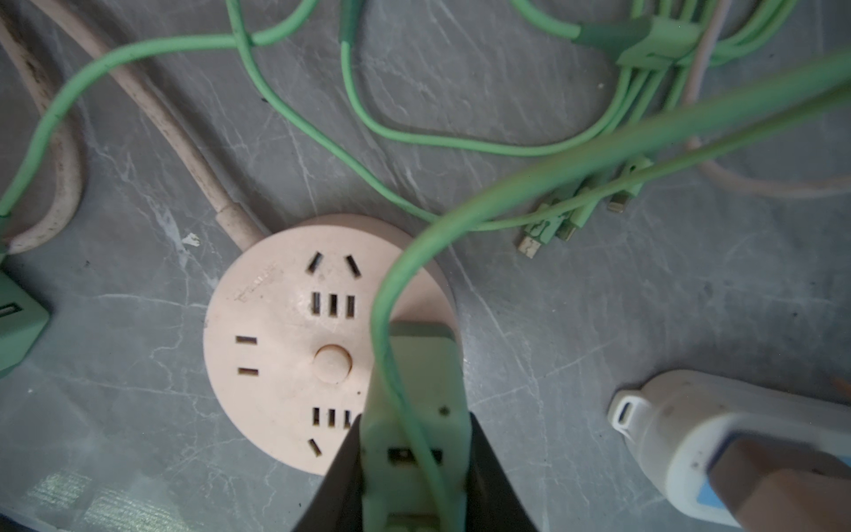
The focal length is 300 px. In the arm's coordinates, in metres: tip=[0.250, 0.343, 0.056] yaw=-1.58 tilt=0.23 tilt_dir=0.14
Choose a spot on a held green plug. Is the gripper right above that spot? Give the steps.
Held green plug: pixel (415, 382)
Where the gripper would land: (418, 429)
Gap right in the picture ~ 0.000 m
Gap up in the picture ~ 0.025 m
Picture right, in the arm's axes = (cos(yaw), sin(yaw)) = (cos(-1.58), sin(-1.58)) = (-0.009, -1.000)
Picture up, in the arm's axes = (-sin(yaw), cos(yaw)) = (1.000, -0.009)
Move = gap right * picture right + gap up * picture up = 0.000 * (-0.009, -1.000) + 0.025 * (1.000, -0.009) = (0.025, 0.000) m
New position = tip + move = (0.250, 0.343) + (0.025, 0.000) = (0.275, 0.343) m
Distance to move = sqrt(0.025**2 + 0.000**2) = 0.025 m
Lined up (within 0.02 m)? 0.025 >= 0.02, so no
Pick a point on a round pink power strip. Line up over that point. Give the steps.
Round pink power strip: pixel (285, 359)
Where the gripper would land: (418, 429)
Gap right in the picture ~ -0.051 m
Gap up in the picture ~ 0.010 m
Picture right, in the arm's axes = (cos(yaw), sin(yaw)) = (cos(-1.58), sin(-1.58)) = (-0.009, -1.000)
Picture up, in the arm's axes = (-sin(yaw), cos(yaw)) = (1.000, -0.009)
Move = gap right * picture right + gap up * picture up = -0.051 * (-0.009, -1.000) + 0.010 * (1.000, -0.009) = (0.010, 0.051) m
New position = tip + move = (0.250, 0.343) + (0.010, 0.051) = (0.260, 0.394) m
Distance to move = sqrt(0.010**2 + 0.051**2) = 0.052 m
Lined up already (within 0.02 m)? 0.052 >= 0.02, so no
